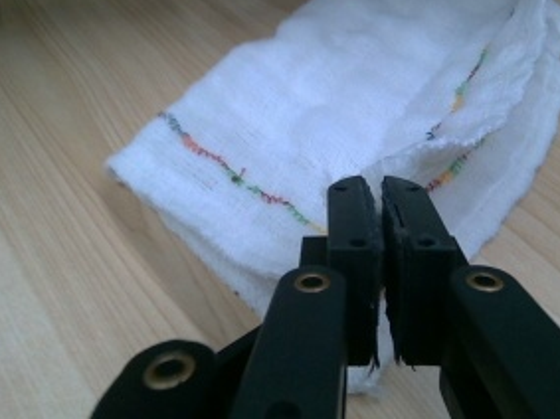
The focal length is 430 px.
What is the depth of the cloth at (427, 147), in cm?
20.5
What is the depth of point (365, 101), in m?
0.188
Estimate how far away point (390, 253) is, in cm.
8.8
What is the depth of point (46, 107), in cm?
18.5
